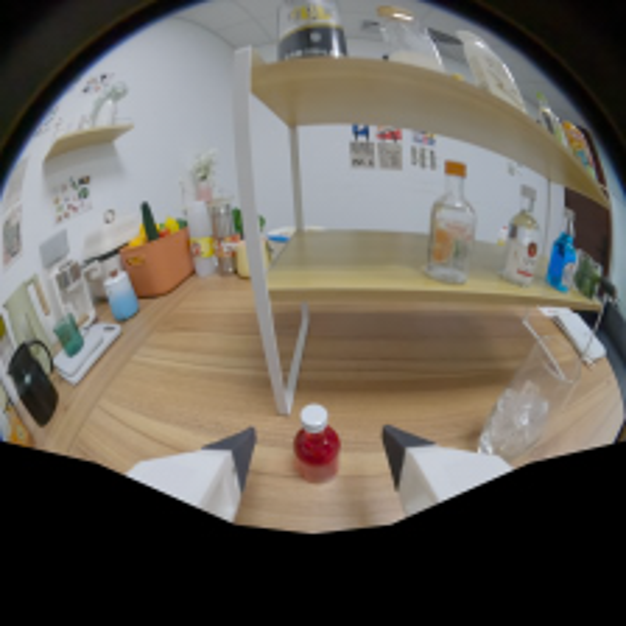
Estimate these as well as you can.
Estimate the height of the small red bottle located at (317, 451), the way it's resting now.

about 0.099 metres

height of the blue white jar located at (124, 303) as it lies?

about 0.104 metres

